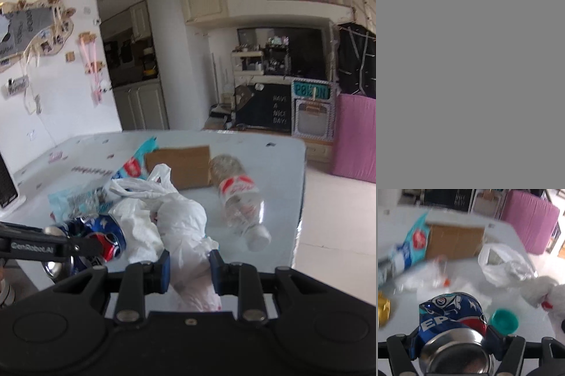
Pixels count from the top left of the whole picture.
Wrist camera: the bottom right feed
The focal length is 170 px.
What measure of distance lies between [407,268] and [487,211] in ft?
6.636

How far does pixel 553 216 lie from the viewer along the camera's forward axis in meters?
1.873

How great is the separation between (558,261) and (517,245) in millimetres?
2204

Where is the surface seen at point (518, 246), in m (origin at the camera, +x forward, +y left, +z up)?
(0.542, -0.165, 0.123)

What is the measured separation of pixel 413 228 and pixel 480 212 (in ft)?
6.510

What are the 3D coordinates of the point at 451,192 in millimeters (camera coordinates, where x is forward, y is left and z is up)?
(1953, 241, 1205)

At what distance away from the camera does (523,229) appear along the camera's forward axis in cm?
199.2

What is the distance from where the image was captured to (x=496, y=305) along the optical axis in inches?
12.49

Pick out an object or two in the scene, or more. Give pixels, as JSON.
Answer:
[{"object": "crushed Pepsi can", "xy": [450, 314]}]

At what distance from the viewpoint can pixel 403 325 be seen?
0.238 meters

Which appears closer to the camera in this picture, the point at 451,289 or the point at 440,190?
the point at 451,289

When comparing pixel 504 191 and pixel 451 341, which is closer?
pixel 451 341

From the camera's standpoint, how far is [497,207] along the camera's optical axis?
201.6 centimetres

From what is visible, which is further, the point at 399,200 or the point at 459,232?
the point at 399,200

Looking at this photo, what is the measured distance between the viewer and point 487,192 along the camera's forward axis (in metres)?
1.866

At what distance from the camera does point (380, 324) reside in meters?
0.222

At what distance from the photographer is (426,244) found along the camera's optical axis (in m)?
0.312

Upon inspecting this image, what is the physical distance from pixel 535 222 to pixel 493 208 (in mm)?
572
